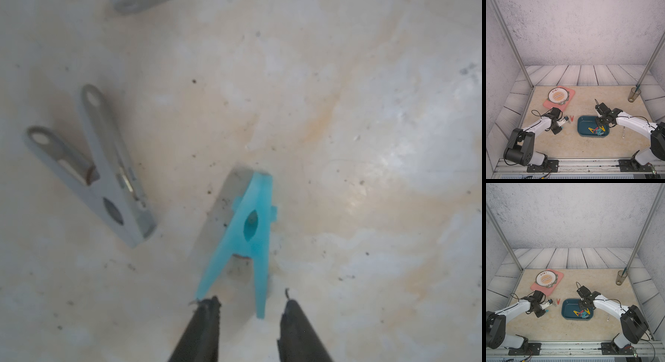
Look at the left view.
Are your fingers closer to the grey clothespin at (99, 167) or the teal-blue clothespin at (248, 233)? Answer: teal-blue clothespin
